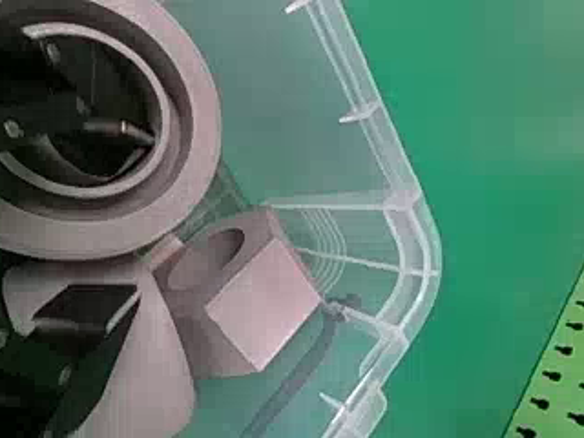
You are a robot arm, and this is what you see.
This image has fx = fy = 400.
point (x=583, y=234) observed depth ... 0.669 meters
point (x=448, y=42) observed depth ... 0.424 meters
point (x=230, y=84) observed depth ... 0.209 meters
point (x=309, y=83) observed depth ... 0.170 meters
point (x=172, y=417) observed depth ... 0.160 meters
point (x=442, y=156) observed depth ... 0.428 meters
